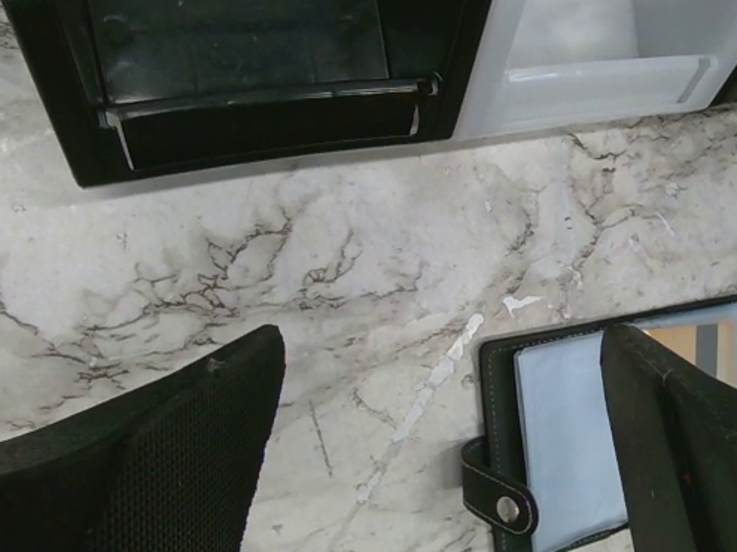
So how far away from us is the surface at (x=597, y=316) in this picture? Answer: Approximately 28.8 centimetres
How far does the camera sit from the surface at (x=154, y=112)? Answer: Approximately 19.2 centimetres
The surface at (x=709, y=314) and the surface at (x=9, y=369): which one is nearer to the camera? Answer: The surface at (x=9, y=369)
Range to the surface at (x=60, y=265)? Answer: Approximately 23.2 centimetres
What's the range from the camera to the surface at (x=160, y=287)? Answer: Approximately 24.1 centimetres
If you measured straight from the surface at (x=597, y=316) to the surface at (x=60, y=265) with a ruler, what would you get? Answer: Approximately 21.5 centimetres
